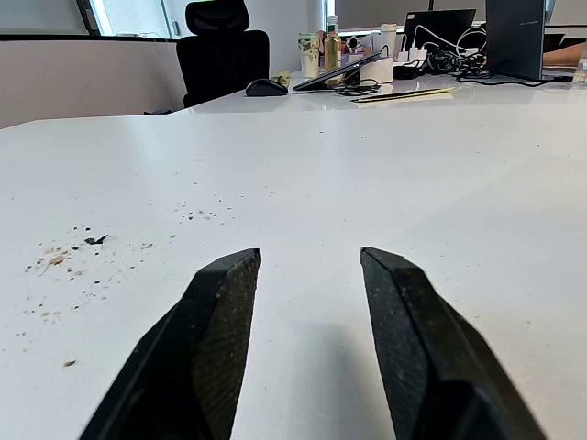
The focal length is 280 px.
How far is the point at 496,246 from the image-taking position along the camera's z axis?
0.511 ft

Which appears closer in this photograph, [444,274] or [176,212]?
[444,274]

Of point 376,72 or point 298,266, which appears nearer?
point 298,266

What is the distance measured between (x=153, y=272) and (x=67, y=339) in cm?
4.8

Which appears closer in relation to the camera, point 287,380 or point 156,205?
point 287,380

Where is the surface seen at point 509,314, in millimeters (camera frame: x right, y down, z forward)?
(87, 33, 117)

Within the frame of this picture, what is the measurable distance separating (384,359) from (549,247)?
0.457ft

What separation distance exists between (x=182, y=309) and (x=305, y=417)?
5.6cm

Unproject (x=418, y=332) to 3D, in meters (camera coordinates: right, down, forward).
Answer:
(0.024, 0.020, 0.057)

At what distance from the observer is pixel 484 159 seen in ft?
0.858

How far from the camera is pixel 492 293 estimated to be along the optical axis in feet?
0.417

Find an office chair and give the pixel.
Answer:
(222, 41)

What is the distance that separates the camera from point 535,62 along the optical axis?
63.4 centimetres

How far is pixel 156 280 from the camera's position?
154 mm

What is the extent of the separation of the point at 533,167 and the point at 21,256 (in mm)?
395

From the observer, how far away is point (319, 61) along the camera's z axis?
112.6cm

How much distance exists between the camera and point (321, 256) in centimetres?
16.0

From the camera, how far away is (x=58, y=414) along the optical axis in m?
0.096
